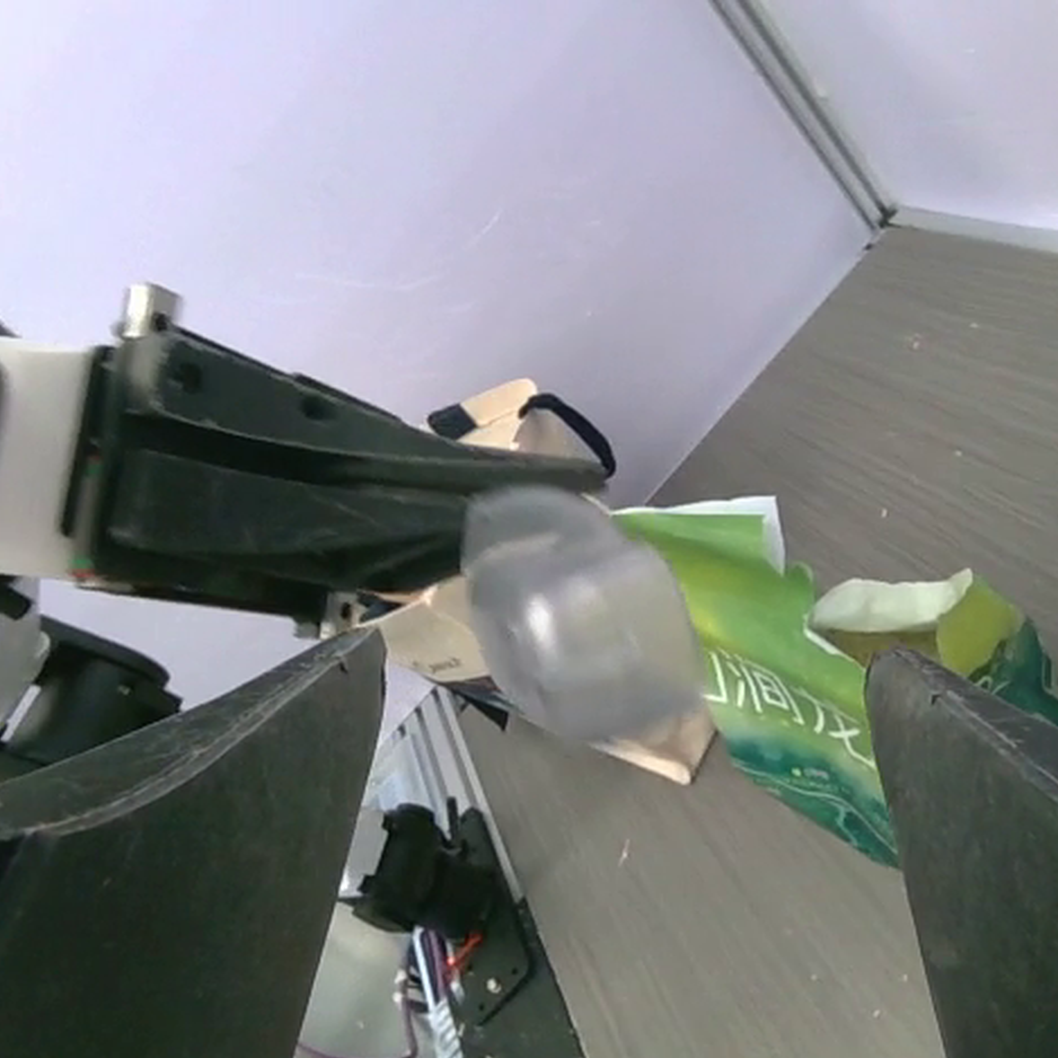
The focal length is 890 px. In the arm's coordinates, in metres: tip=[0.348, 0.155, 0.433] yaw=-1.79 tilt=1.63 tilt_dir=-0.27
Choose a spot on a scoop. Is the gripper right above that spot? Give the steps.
Scoop: pixel (580, 616)
Where the gripper would land: right of the picture
Gap right in the picture ~ -0.034 m
Gap up in the picture ~ 0.042 m
Picture right, in the arm's axes = (cos(yaw), sin(yaw)) = (cos(-1.79), sin(-1.79)) = (-0.217, -0.976)
Picture up, in the arm's axes = (-sin(yaw), cos(yaw)) = (0.976, -0.217)
Move = gap right * picture right + gap up * picture up = -0.034 * (-0.217, -0.976) + 0.042 * (0.976, -0.217) = (0.048, 0.024) m
Target = tip + move = (0.348, 0.155) + (0.048, 0.024) = (0.396, 0.179) m
Length of the move = sqrt(0.048**2 + 0.024**2) = 0.054 m
Lined up (within 0.02 m)? 0.054 >= 0.02, so no
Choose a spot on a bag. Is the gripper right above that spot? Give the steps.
Bag: pixel (790, 684)
Where the gripper would land: right of the picture
Gap right in the picture ~ -0.081 m
Gap up in the picture ~ 0.152 m
Picture right, in the arm's axes = (cos(yaw), sin(yaw)) = (cos(-1.79), sin(-1.79)) = (-0.217, -0.976)
Picture up, in the arm's axes = (-sin(yaw), cos(yaw)) = (0.976, -0.217)
Move = gap right * picture right + gap up * picture up = -0.081 * (-0.217, -0.976) + 0.152 * (0.976, -0.217) = (0.166, 0.046) m
Target = tip + move = (0.348, 0.155) + (0.166, 0.046) = (0.514, 0.201) m
Length of the move = sqrt(0.166**2 + 0.046**2) = 0.172 m
Lined up (within 0.02 m)? 0.172 >= 0.02, so no
